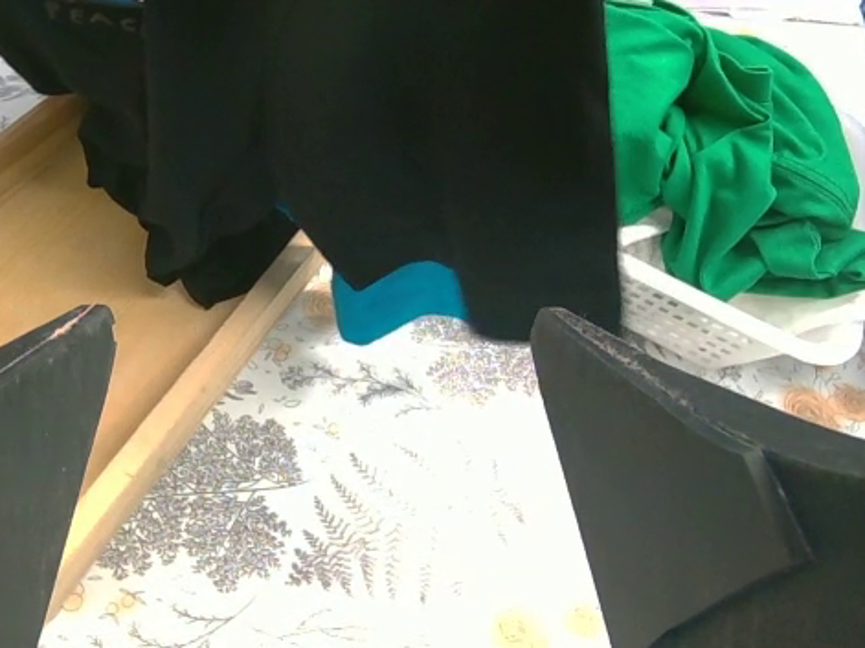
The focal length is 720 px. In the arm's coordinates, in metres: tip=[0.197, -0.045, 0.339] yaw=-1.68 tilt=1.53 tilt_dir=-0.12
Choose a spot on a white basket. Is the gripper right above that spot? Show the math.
White basket: at (713, 333)
Where the gripper would land: (230, 611)
Gap right in the image ~ 0.297 m
Gap up in the image ~ 0.159 m
Image right, in the arm's axes = (cos(yaw), sin(yaw)) = (cos(-1.68), sin(-1.68)) = (-0.109, -0.994)
Image up, in the arm's axes = (-sin(yaw), cos(yaw)) = (0.994, -0.109)
Move = gap right * image right + gap up * image up = 0.297 * (-0.109, -0.994) + 0.159 * (0.994, -0.109) = (0.126, -0.313) m
New position = tip + move = (0.197, -0.045) + (0.126, -0.313) = (0.323, -0.358) m
Distance to move = sqrt(0.126**2 + (-0.313)**2) = 0.337 m
Lined up (within 0.02 m)? 0.337 >= 0.02, so no
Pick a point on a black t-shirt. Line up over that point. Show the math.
Black t-shirt: at (393, 85)
Where the gripper would land: (230, 611)
Gap right in the image ~ 0.036 m
Gap up in the image ~ 0.141 m
Image right, in the arm's axes = (cos(yaw), sin(yaw)) = (cos(-1.68), sin(-1.68)) = (-0.109, -0.994)
Image up, in the arm's axes = (-sin(yaw), cos(yaw)) = (0.994, -0.109)
Move = gap right * image right + gap up * image up = 0.036 * (-0.109, -0.994) + 0.141 * (0.994, -0.109) = (0.136, -0.051) m
New position = tip + move = (0.197, -0.045) + (0.136, -0.051) = (0.333, -0.096) m
Distance to move = sqrt(0.136**2 + (-0.051)**2) = 0.145 m
Lined up before moving (within 0.02 m)? 0.145 >= 0.02, so no
